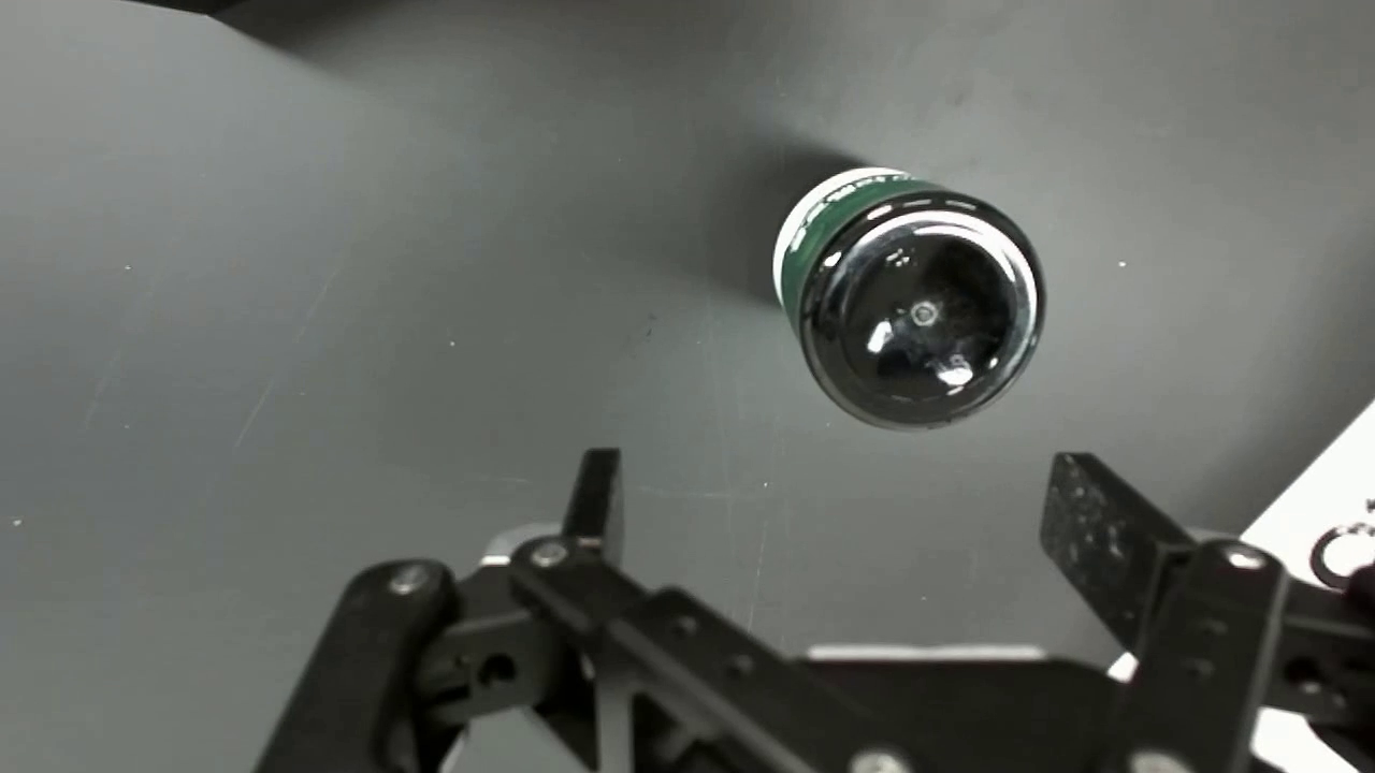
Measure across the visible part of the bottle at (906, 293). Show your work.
Real size ≈ 6.1 cm
Opposite edges: (800, 341), (1027, 239)
Size in the image = √((1027 - 800)² + (341 - 239)²) = 249 px
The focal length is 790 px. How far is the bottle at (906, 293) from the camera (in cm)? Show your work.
Depth = focal length × real size / size in the image = 790 × 6.1 / 249 = 19.4 cm
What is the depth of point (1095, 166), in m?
0.301
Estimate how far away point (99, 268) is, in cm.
31.7
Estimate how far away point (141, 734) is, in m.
0.398
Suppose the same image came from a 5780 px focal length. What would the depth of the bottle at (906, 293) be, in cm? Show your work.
Depth = focal length × real size / size in the image = 5780 × 6.1 / 249 = 141.6 cm
